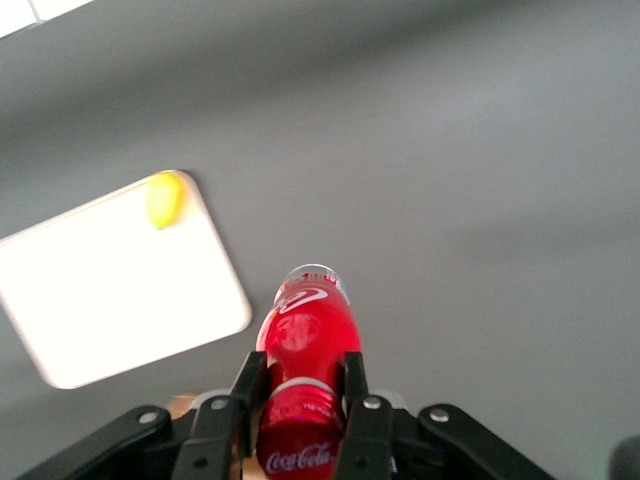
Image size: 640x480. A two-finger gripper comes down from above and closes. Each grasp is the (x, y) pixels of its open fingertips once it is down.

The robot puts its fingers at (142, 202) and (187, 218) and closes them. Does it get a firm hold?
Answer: Yes

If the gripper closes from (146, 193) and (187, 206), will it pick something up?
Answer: Yes

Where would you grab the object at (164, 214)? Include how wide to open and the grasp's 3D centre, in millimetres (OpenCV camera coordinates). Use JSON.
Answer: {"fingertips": [[160, 169], [173, 230]], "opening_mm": 90, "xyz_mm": [-228, -59, 556]}

